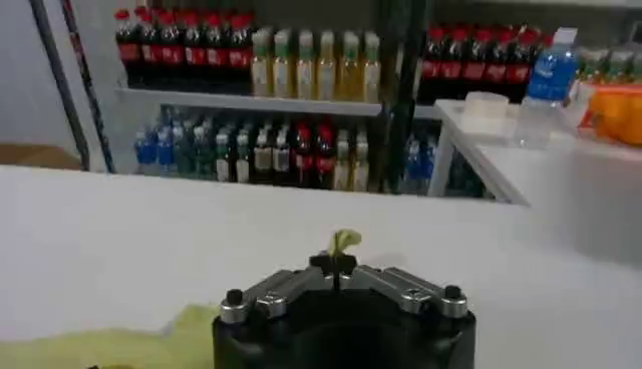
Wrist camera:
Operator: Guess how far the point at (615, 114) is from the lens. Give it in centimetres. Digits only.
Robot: 67
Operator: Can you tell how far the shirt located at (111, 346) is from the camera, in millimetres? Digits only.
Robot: 226
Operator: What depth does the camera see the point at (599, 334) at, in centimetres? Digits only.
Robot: 26
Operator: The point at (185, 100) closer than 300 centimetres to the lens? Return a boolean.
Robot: true
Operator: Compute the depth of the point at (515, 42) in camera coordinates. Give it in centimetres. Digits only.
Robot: 103
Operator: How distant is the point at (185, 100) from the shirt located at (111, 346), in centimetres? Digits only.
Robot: 100
